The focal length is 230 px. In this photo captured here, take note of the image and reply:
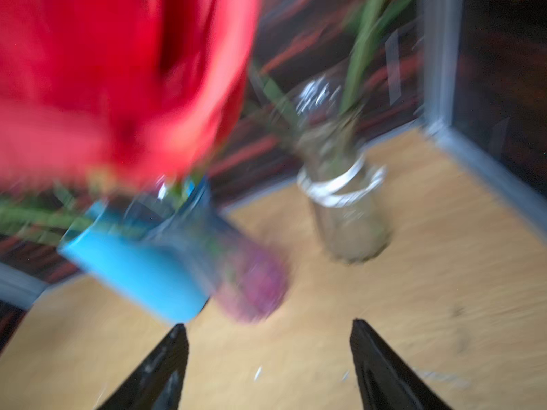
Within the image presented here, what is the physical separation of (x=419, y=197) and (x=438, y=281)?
0.122 metres

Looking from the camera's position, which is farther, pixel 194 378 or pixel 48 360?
pixel 48 360

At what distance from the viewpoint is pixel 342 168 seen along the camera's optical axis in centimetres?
23.4

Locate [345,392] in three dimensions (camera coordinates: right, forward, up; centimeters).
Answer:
(7.6, 24.9, -18.6)

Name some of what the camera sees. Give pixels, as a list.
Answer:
- clear glass vase (347, 213)

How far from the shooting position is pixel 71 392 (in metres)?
0.404

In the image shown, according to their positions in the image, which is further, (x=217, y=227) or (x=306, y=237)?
(x=306, y=237)

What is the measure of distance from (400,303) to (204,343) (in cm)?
28.2

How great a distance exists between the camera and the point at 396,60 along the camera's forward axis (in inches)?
15.36

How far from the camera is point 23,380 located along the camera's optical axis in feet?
1.566

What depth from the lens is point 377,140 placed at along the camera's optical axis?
46.2 centimetres

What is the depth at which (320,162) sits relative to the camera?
231 mm

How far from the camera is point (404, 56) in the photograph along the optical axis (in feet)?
1.271

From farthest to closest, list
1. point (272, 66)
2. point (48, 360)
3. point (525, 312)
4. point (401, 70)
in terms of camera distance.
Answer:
1. point (48, 360)
2. point (401, 70)
3. point (272, 66)
4. point (525, 312)

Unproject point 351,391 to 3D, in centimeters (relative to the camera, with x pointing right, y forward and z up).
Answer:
(8.2, 24.8, -18.4)

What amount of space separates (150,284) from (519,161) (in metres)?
0.531

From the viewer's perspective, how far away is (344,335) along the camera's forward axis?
282 millimetres

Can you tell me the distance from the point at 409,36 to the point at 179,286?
20.24 inches
